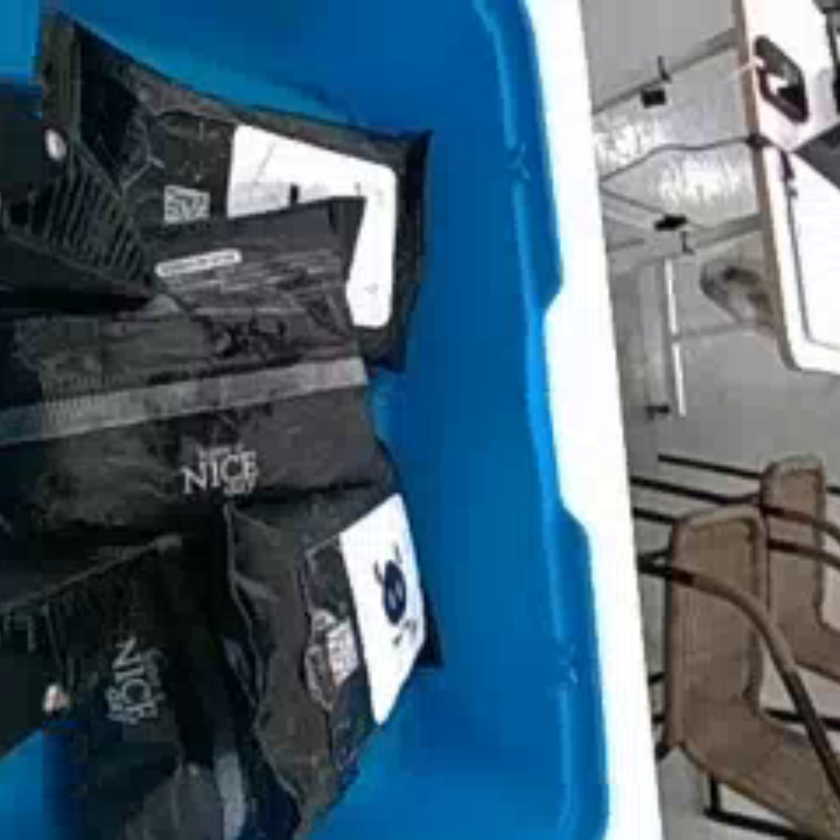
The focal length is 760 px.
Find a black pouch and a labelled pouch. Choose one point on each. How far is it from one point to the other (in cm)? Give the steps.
Black pouch: at (204, 159), depth ≈ 21.9 cm
Labelled pouch: at (327, 603), depth ≈ 20.5 cm
Difference in the image plane ≈ 13.0 cm
Depth difference = 21.9 - 20.5 = 1.4 cm
Total distance = √(difference in the image plane² + depth difference²) = √(13.0² + 1.4²) = 13.1 cm
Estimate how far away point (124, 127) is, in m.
0.206
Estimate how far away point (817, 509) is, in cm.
177.7
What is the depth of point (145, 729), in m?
0.194
